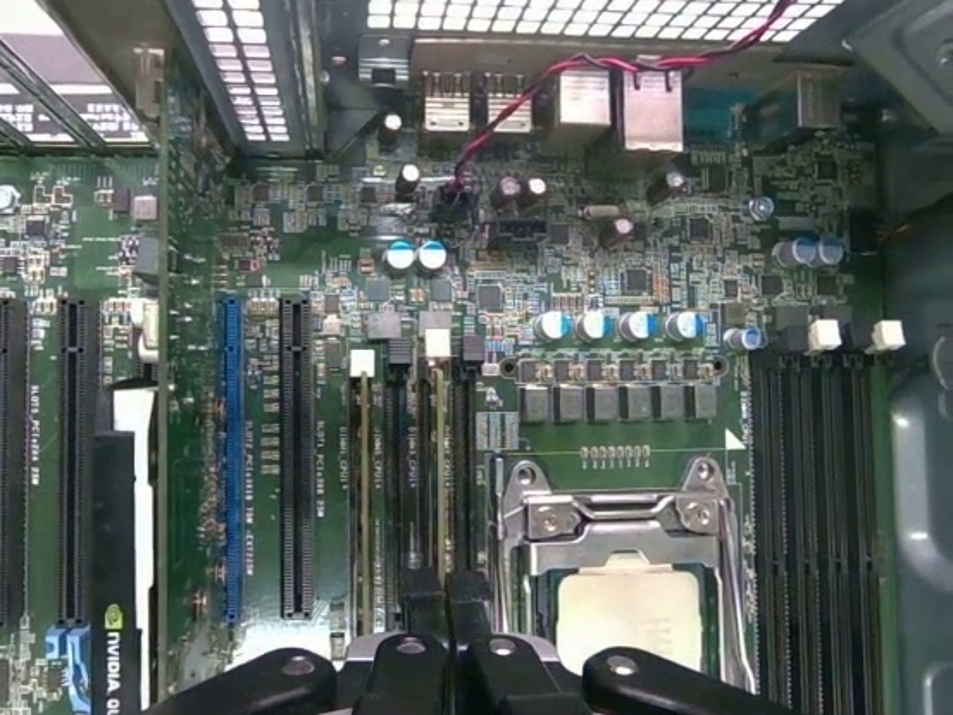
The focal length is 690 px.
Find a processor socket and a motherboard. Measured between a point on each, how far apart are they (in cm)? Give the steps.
Processor socket: at (626, 578), depth ≈ 19.8 cm
Motherboard: at (626, 261), depth ≈ 21.0 cm
Difference across the image ≈ 9.4 cm
Depth difference = 21.0 - 19.8 = 1.2 cm
Total distance = sqrt(difference across the image^2 + depth difference^2) = sqrt(9.4^2 + 1.2^2) = 9.5 cm
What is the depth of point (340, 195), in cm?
20.4
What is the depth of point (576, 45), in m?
0.176
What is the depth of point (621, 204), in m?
0.211
